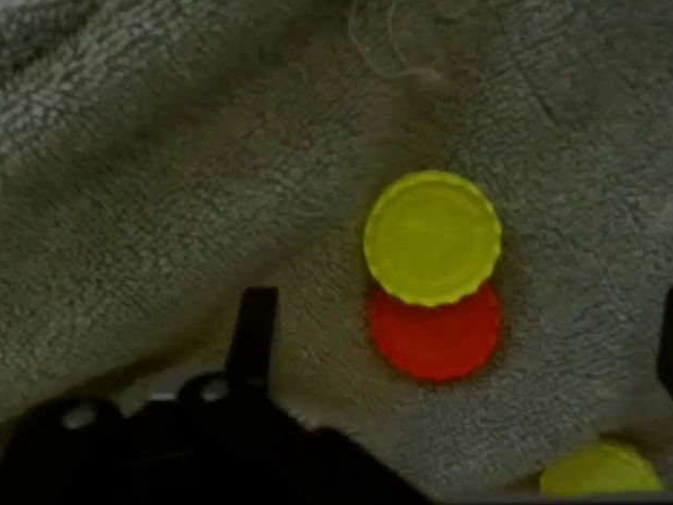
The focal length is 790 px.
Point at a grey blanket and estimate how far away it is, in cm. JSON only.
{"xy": [36, 102], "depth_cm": 15.0}
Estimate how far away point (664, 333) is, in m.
0.161
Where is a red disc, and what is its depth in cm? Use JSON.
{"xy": [435, 340], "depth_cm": 18.1}
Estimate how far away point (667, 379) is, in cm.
16.0
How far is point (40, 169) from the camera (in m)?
0.155
